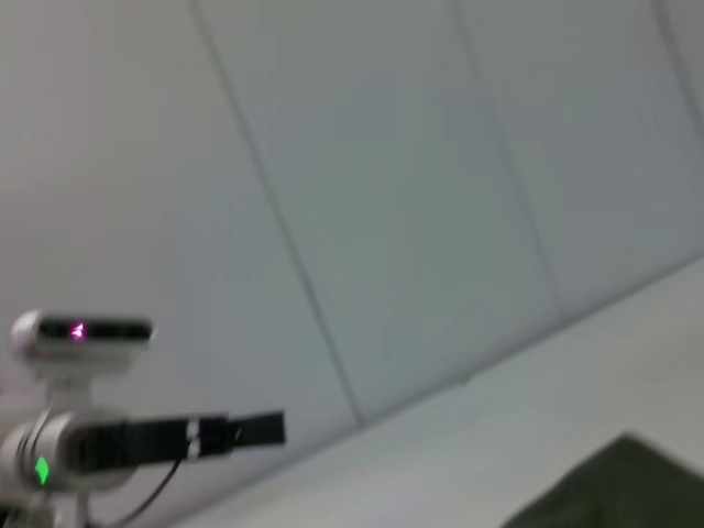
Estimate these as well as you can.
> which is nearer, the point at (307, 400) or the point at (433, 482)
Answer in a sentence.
Looking at the point at (307, 400) and the point at (433, 482), what sits nearer the lens is the point at (433, 482).
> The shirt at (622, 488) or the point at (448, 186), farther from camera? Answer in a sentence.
Depth comparison of the shirt at (622, 488) and the point at (448, 186): the farther is the point at (448, 186).
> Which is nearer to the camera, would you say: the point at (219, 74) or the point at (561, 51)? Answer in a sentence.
Comparing how far the point at (219, 74) and the point at (561, 51) are from the camera, the nearer is the point at (219, 74).
